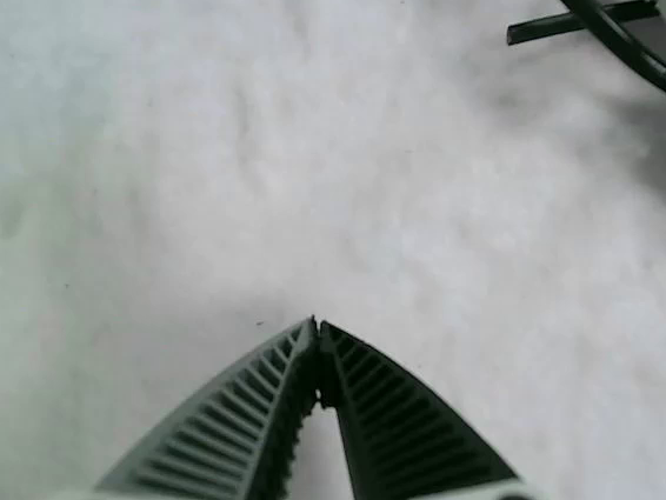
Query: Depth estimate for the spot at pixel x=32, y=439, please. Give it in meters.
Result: It's about 0.155 m away.
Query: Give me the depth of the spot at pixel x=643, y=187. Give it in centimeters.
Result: Around 13.5 cm.
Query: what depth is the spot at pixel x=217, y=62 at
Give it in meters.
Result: It's roughly 0.164 m from the lens.
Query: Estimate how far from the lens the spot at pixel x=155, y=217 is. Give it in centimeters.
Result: It's roughly 15.9 cm from the lens.
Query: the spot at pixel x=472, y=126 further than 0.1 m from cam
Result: yes
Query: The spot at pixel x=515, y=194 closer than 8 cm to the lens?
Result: no
